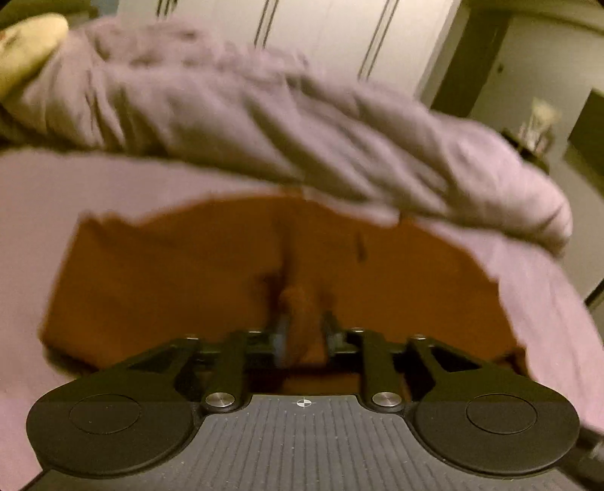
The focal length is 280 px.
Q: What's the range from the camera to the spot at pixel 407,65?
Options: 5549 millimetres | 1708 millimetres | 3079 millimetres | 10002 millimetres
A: 1708 millimetres
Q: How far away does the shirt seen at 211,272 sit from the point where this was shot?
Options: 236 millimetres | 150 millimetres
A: 236 millimetres
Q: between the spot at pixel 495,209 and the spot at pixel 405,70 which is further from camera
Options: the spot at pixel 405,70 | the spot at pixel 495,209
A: the spot at pixel 405,70
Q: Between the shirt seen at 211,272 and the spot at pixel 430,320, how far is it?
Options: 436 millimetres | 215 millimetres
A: 215 millimetres
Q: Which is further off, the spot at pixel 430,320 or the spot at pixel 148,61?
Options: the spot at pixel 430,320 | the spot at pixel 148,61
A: the spot at pixel 148,61
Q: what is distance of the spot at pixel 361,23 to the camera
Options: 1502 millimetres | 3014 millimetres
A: 1502 millimetres
